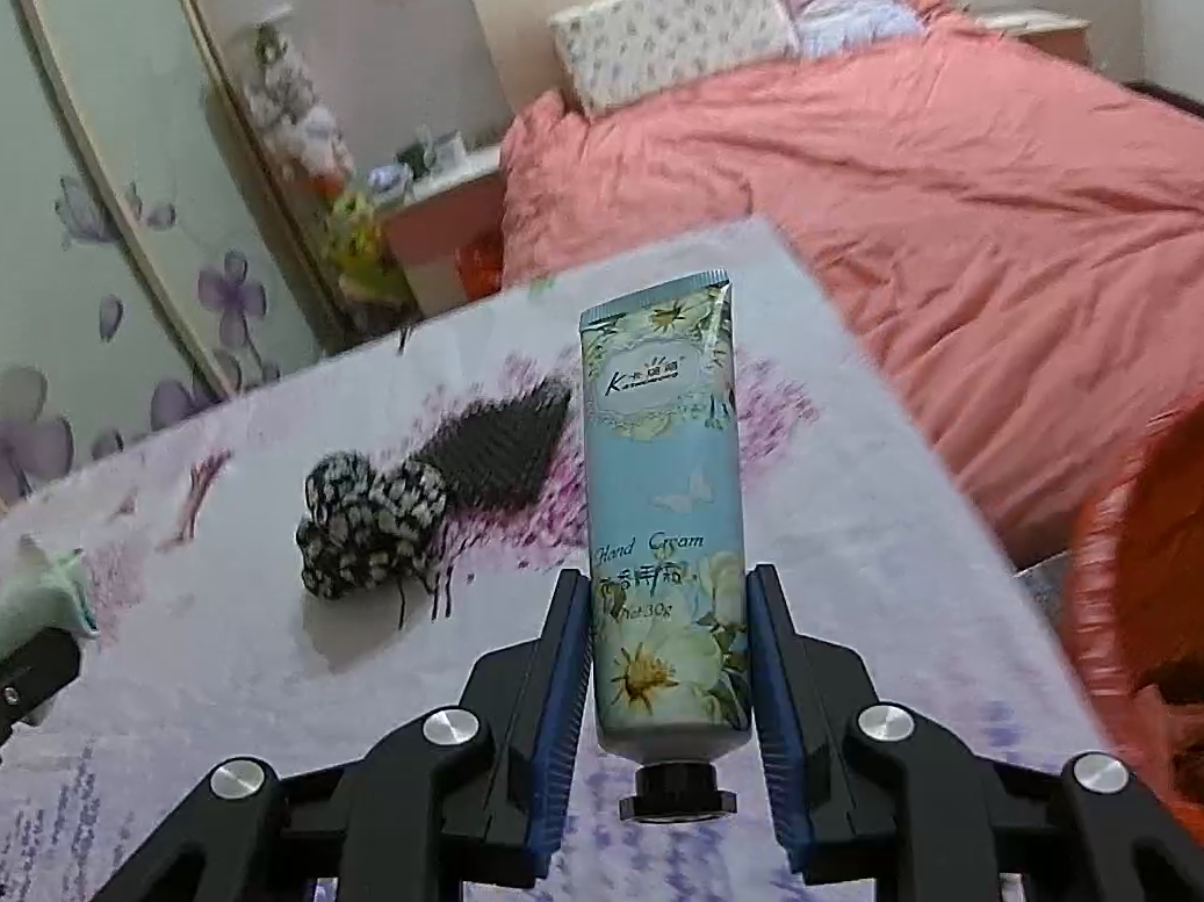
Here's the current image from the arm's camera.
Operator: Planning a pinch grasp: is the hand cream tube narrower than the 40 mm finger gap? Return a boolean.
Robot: true
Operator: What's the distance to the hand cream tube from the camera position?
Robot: ~122 mm
